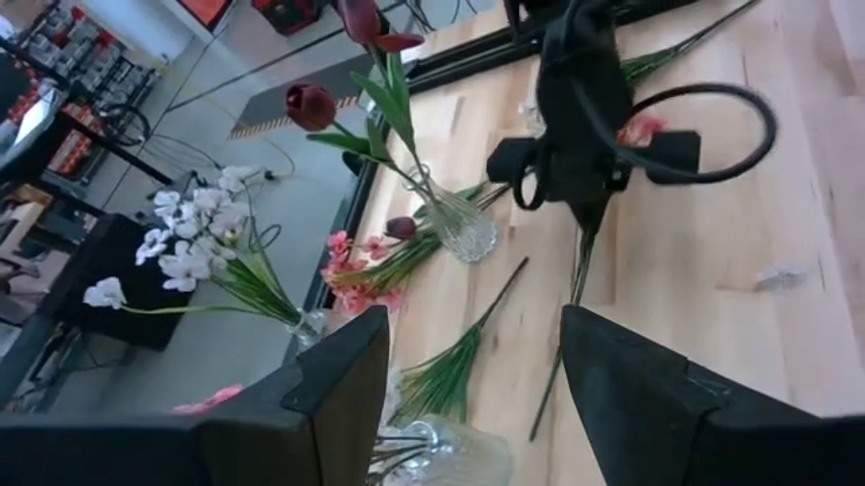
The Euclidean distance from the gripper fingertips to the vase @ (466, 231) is 0.43 meters.
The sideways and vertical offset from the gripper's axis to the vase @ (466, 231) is 0.03 meters right and 0.11 meters down.
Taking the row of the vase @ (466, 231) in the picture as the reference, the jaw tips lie below it.
